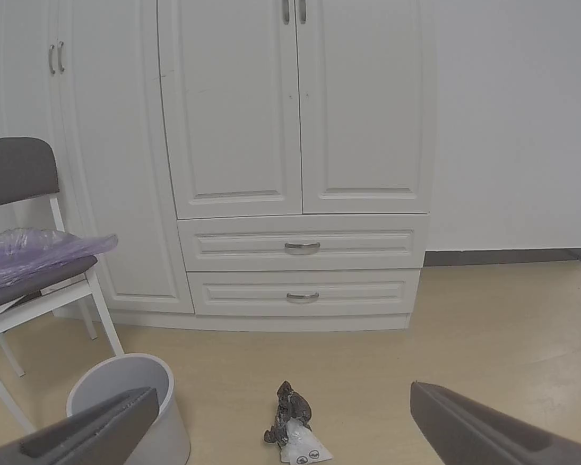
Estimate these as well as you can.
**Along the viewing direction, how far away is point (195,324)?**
0.974 metres

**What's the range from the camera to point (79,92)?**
0.705 metres

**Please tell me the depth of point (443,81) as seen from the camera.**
1.171 metres

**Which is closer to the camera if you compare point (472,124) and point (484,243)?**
point (472,124)

